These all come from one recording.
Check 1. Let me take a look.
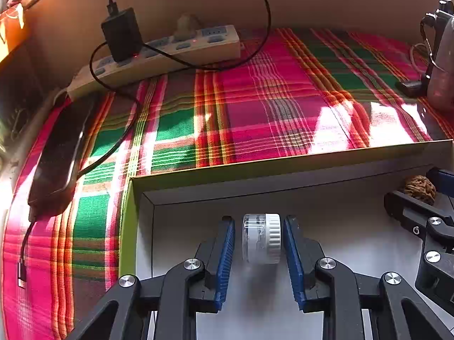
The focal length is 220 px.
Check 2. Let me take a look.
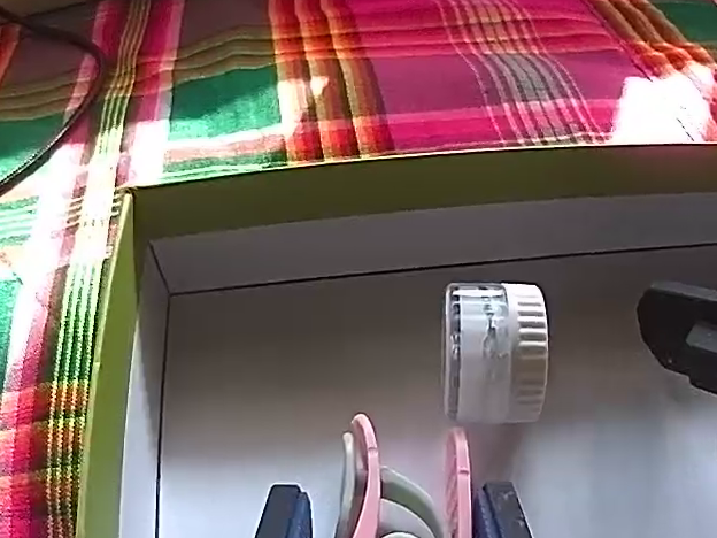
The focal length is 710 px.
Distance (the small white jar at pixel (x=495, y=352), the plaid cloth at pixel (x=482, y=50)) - 148 millimetres
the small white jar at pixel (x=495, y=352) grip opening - 19 millimetres
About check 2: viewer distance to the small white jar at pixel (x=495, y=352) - 124 millimetres
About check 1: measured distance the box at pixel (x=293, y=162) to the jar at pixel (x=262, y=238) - 45 millimetres
